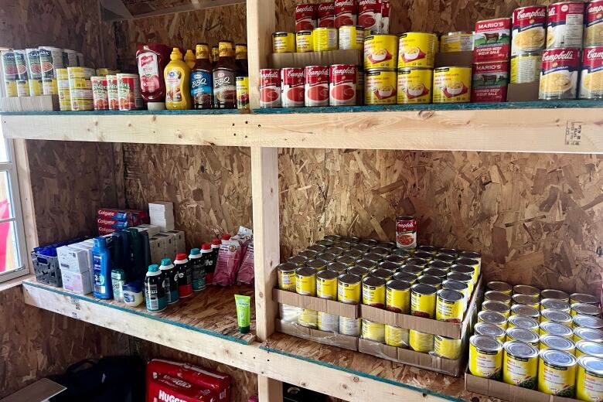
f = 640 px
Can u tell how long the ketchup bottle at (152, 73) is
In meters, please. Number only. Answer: 0.195
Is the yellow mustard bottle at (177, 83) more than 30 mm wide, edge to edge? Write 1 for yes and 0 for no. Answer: 1
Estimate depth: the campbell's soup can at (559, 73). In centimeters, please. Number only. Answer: 137.3
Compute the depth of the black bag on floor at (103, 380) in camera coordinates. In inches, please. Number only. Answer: 95.9
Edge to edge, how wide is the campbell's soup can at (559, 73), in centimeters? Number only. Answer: 8.0
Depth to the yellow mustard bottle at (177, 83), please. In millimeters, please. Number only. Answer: 1835
